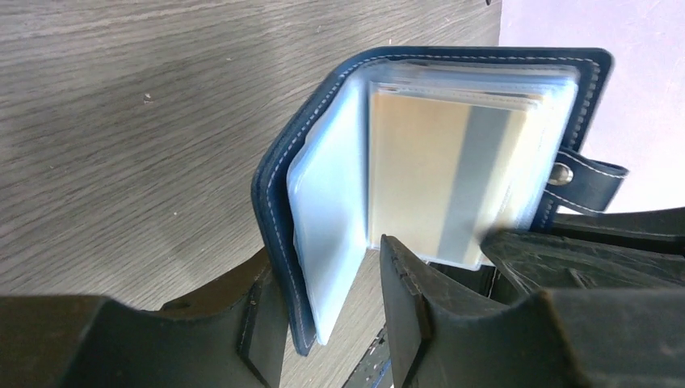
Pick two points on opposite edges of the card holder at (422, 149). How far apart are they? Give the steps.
Actual size ~ 11.7 cm
Opposite edges: (263, 237), (610, 70)
Size in pixels = sqrt((610 - 263)**2 + (237 - 70)**2) = 385 px
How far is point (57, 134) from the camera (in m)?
0.120
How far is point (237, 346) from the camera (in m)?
0.065
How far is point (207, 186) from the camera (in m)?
0.173
